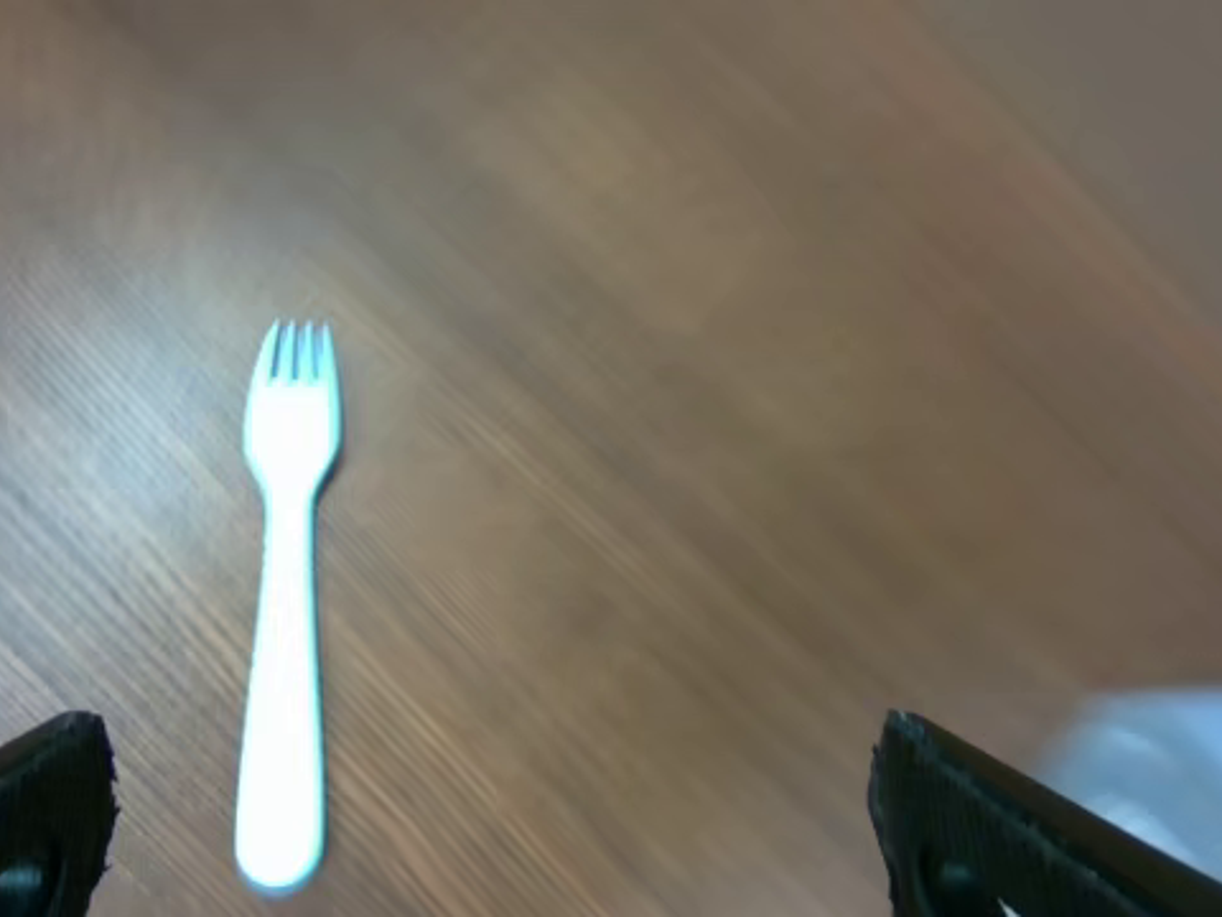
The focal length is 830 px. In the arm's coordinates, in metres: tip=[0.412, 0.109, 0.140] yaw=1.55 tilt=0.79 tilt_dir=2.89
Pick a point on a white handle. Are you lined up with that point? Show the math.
White handle: pixel (278, 790)
Going straight down, the gripper lands at: (374, 733)
Gap right in the picture ≈ -0.026 m
Gap up in the picture ≈ -0.015 m
Picture right, in the arm's axes = (cos(yaw), sin(yaw)) = (cos(1.55), sin(1.55)) = (0.021, 1.000)
Picture up, in the arm's axes = (-sin(yaw), cos(yaw)) = (-1.000, 0.021)
Move = gap right * picture right + gap up * picture up = -0.026 * (0.021, 1.000) + (-0.015) * (-1.000, 0.021) = (0.014, -0.026) m
Target = tip + move = (0.412, 0.109) + (0.014, -0.026) = (0.426, 0.083) m
Distance to move = sqrt(0.014^2 + (-0.026)^2) = 0.030 m
Lined up (within 0.02 m)? 0.030 >= 0.02, so no
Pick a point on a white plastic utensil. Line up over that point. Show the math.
White plastic utensil: pixel (296, 419)
Going straight down, the gripper lands at: (374, 733)
Gap right in the picture ≈ -0.030 m
Gap up in the picture ≈ 0.090 m
Picture right, in the arm's axes = (cos(yaw), sin(yaw)) = (cos(1.55), sin(1.55)) = (0.021, 1.000)
Picture up, in the arm's axes = (-sin(yaw), cos(yaw)) = (-1.000, 0.021)
Move = gap right * picture right + gap up * picture up = -0.030 * (0.021, 1.000) + 0.090 * (-1.000, 0.021) = (-0.091, -0.028) m
Target = tip + move = (0.412, 0.109) + (-0.091, -0.028) = (0.321, 0.081) m
Distance to move = sqrt((-0.091)^2 + (-0.028)^2) = 0.095 m
Already lined up (within 0.02 m)? 0.095 >= 0.02, so no
